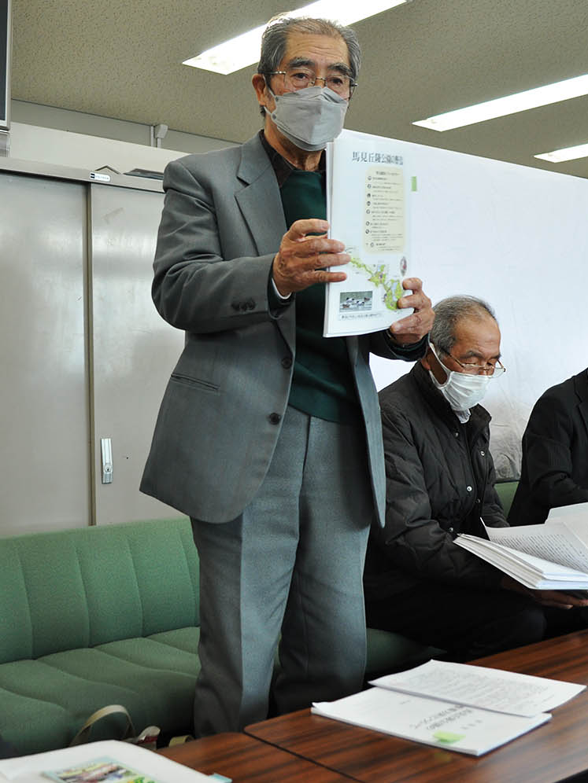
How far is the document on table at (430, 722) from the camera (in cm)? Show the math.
Opposite edges: (313, 704), (521, 736)
Physical size ≈ 29.1 cm
Apparent size = √((521 − 313)² + (736 − 704)²) = 210 px
Focal length ≈ 860 px
Depth = focal length × physical size ÷ apparent size = 860 × 29.1 ÷ 210 = 119.2 cm
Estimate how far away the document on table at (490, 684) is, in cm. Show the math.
Opposite edges: (370, 683), (585, 687)
Physical size ≈ 33.4 cm
Apparent size = √((585 − 370)² + (687 − 683)²) = 215 px
Depth = focal length × physical size ÷ apparent size = 860 × 33.4 ÷ 215 = 133.6 cm
